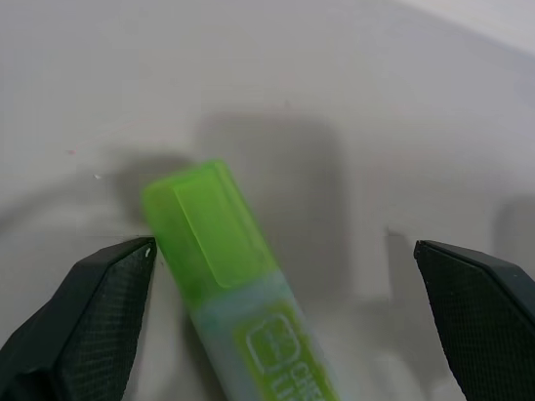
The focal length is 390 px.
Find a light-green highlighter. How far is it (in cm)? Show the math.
Position in the image: (273, 372)
Opposite edges: (205, 347), (295, 300)
Size in the image = sqrt((295 - 205)^2 + (347 - 300)^2) = 102 px
True size: about 2.3 cm
Depth = focal length * true size / size in the image = 390 * 2.3 / 102 = 8.8 cm
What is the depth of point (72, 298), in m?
0.07
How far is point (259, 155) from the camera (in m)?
0.12
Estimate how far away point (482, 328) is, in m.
0.07
